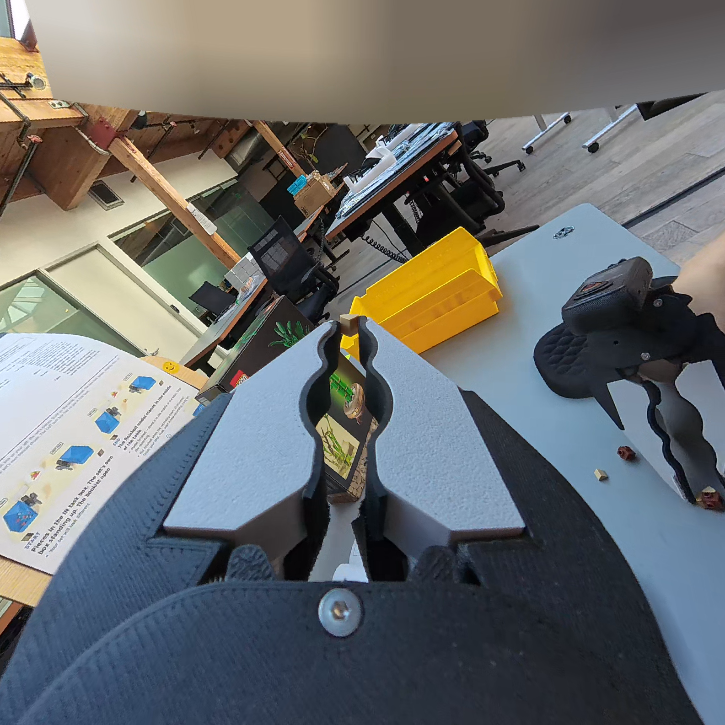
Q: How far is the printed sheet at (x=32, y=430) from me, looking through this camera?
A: It's roughly 0.43 metres from the lens.
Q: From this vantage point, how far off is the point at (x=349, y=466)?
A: Close to 0.54 metres.
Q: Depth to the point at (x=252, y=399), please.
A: Looks like 0.09 metres.
